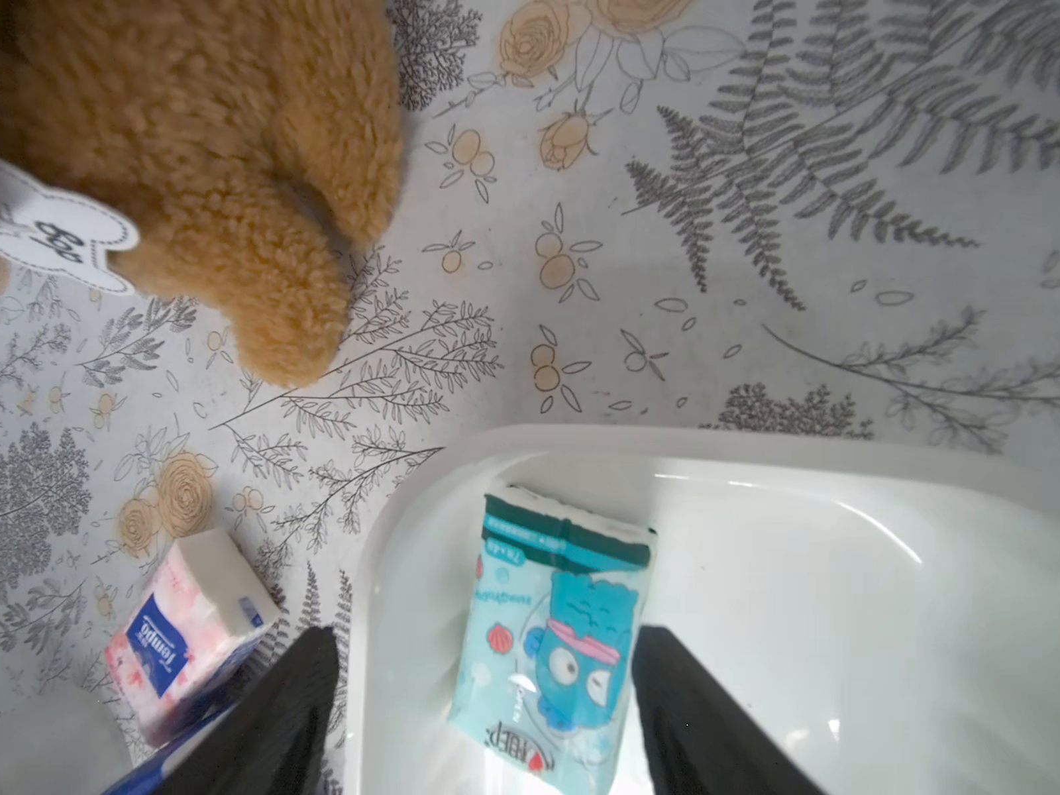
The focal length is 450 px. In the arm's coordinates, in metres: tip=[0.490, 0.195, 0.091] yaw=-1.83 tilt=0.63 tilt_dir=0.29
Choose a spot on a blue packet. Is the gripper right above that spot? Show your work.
Blue packet: pixel (564, 564)
Spot straight below the gripper: (531, 594)
Gap right in the picture: about 0.009 m
Gap up in the picture: about 0.009 m
Picture right, in the arm's axes = (cos(yaw), sin(yaw)) = (cos(-1.83), sin(-1.83)) = (-0.256, -0.967)
Picture up, in the arm's axes = (-sin(yaw), cos(yaw)) = (0.967, -0.256)
Move = gap right * picture right + gap up * picture up = 0.009 * (-0.256, -0.967) + 0.009 * (0.967, -0.256) = (0.006, -0.011) m
Target = tip + move = (0.490, 0.195) + (0.006, -0.011) = (0.496, 0.184) m
Length of the move = sqrt(0.006^2 + (-0.011)^2) = 0.013 m
Lined up (within 0.02 m)? 0.013 < 0.02, so yes
